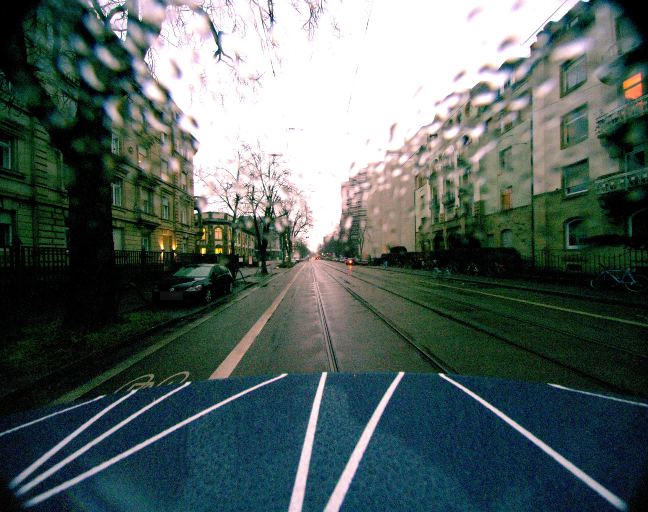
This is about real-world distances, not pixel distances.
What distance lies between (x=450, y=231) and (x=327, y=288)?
63.5 feet

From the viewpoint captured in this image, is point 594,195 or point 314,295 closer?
point 314,295

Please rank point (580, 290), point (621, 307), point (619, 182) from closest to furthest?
point (621, 307), point (580, 290), point (619, 182)

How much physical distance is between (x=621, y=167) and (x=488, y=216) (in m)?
9.74

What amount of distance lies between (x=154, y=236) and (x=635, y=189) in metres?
34.5

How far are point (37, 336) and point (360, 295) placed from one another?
8981 millimetres

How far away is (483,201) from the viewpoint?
22.4 meters

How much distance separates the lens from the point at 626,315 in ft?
20.1

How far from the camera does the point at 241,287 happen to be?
13247 millimetres

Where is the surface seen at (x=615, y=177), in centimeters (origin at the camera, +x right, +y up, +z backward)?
(1505, 418, -1180)

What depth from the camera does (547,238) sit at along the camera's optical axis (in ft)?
54.4

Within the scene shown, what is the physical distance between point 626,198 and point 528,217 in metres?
6.15

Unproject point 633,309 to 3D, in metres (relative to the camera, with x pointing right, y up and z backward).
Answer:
(8.87, -1.47, -6.54)

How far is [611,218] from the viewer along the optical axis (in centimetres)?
1264

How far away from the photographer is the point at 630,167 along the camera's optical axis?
13.5 metres

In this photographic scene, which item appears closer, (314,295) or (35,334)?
(35,334)

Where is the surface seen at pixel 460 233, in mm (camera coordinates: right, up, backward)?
(13810, 2555, -23249)

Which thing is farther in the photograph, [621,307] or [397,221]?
[397,221]

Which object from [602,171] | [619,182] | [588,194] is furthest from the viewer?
[588,194]

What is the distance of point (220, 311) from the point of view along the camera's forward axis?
772 centimetres

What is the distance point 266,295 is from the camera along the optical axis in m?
10.7

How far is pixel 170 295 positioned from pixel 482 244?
25610mm

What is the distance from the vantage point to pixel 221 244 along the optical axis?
3967cm
